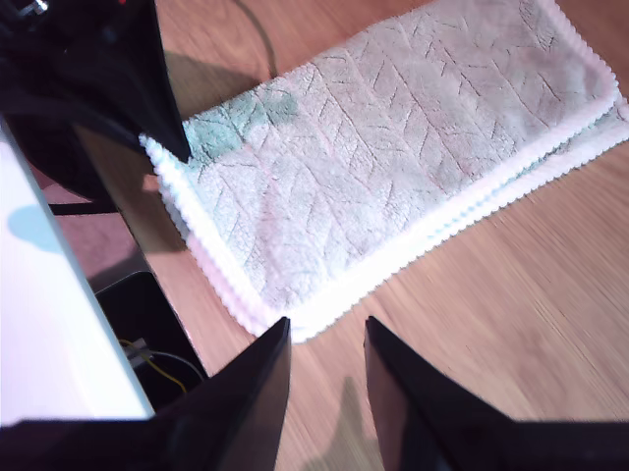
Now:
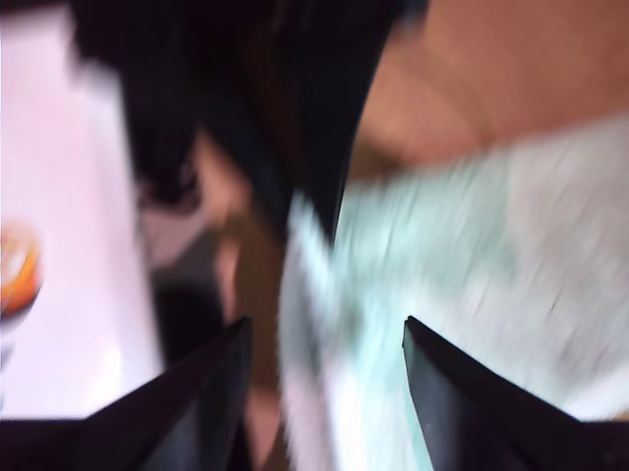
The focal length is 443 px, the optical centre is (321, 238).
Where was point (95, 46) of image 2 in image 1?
moved
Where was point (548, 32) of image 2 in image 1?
out of view
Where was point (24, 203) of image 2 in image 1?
out of view
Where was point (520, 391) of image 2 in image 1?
on the gripper
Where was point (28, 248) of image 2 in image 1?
out of view
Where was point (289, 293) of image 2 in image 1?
moved
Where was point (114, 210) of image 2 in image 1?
[9, 169]
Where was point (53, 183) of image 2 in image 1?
out of view
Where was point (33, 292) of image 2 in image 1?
out of view
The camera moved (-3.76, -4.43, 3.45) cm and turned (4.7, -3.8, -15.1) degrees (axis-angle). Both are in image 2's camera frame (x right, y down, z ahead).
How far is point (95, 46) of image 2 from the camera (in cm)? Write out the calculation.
In image 1: it moved, so can't triangulate
Depth: about 10.0 cm
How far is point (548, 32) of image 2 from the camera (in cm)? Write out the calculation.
In image 1: out of view, so can't triangulate
Depth: about 31.2 cm
